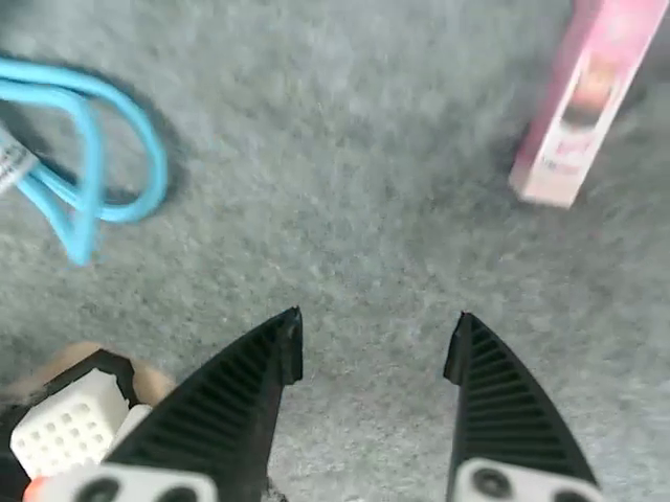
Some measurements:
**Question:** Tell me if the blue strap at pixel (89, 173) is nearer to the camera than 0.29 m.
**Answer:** yes

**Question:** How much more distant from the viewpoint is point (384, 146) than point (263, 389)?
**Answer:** about 0.053 m

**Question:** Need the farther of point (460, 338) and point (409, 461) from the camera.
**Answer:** point (409, 461)

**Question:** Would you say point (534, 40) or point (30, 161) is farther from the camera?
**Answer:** point (30, 161)

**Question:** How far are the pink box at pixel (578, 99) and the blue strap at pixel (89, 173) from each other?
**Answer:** about 0.152 m

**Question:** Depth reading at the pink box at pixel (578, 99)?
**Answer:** about 0.132 m

